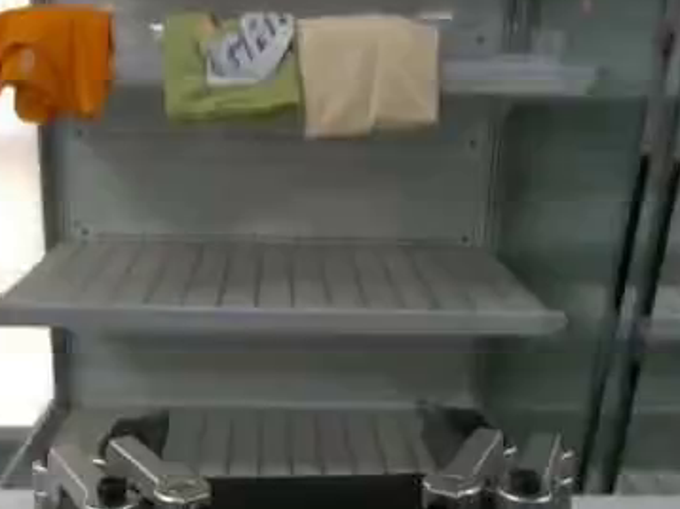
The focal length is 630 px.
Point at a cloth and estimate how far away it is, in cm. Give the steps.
Pixel: (44, 50)
Edge pixels: (44, 6), (44, 122)
Size in the image = 122 - 6 = 116 px
Real size ~ 15.3 cm
Depth = focal length * real size / size in the image = 630 * 15.3 / 116 = 83.1 cm
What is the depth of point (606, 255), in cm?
88.3
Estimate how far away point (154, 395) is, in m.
1.406
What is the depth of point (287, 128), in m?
1.252
